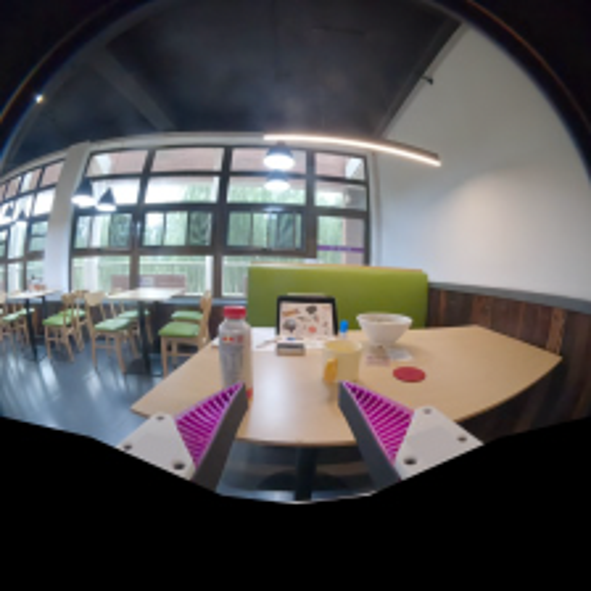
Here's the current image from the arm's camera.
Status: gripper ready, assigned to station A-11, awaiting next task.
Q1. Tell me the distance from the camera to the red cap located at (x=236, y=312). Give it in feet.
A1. 1.3 ft

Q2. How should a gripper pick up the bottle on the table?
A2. Grip it around the middle of its body and keep it upright while lifting.

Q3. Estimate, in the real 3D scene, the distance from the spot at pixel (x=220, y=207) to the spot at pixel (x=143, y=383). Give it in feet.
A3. 7.3 ft

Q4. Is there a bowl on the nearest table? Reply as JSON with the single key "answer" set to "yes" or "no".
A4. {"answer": "yes"}

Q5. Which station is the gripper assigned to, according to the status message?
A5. Station A-11

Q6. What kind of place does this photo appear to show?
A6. It looks like a café or canteen seating area with tables, chairs and large windows.

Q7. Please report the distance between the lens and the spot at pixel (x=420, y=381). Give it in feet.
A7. 1.5 ft

